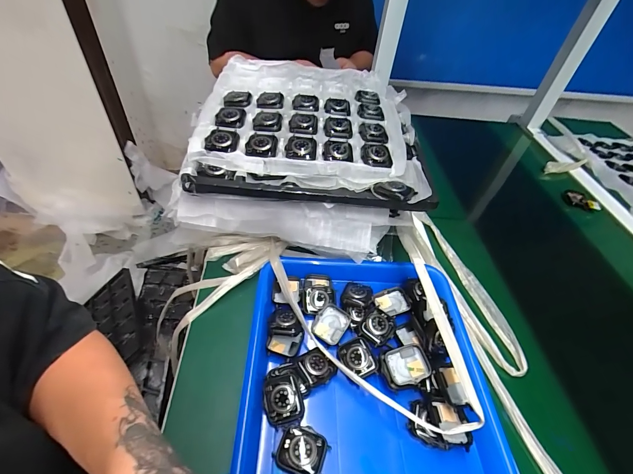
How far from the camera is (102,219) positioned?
1333mm

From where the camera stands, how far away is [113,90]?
1139 millimetres

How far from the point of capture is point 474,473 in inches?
11.69

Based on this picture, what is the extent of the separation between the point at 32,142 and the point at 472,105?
173.5cm

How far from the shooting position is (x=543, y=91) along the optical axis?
772 millimetres

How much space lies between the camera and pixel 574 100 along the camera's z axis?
1.35m

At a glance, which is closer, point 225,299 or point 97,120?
point 225,299

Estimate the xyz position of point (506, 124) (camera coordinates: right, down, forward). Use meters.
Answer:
(0.530, -0.314, 0.892)

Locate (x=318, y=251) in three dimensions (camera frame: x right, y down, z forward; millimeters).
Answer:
(2, 20, 446)

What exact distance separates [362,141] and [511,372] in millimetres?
332

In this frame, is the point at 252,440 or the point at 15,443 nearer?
the point at 15,443

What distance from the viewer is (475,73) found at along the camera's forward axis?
1.42 m

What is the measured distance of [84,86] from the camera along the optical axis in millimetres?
1084

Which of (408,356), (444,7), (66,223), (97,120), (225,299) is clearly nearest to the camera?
(408,356)

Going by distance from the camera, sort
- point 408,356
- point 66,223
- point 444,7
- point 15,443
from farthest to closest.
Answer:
point 66,223, point 444,7, point 408,356, point 15,443

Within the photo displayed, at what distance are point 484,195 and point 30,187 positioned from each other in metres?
1.63

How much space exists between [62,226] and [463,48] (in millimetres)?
1780

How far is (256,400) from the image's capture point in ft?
1.06

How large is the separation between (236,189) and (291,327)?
0.17m

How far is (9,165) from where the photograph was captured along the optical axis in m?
1.17

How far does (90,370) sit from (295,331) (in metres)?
0.19

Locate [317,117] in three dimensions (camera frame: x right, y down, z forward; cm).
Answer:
(0.0, -16.7, 44.5)

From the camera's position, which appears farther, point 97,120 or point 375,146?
point 97,120
